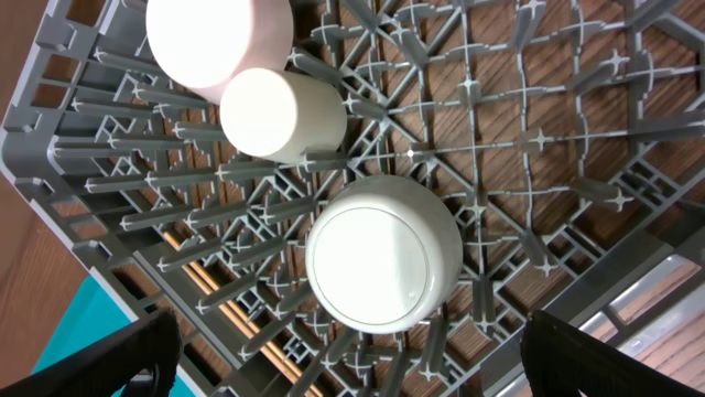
Judging from the image, how far is the whitish bowl at (379, 254) from the tabletop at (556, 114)? Roughly is fine. Answer: 175 mm
Measured side to side, is the whitish bowl at (379, 254) larger than 70 mm? Answer: yep
How far from the cup at (280, 110) is the pink bowl at (215, 40)? Roughly is fine. Answer: 86 mm
